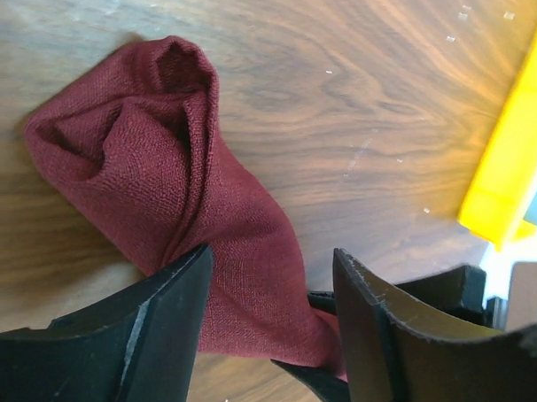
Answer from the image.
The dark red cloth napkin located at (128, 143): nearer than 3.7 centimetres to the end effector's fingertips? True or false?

False

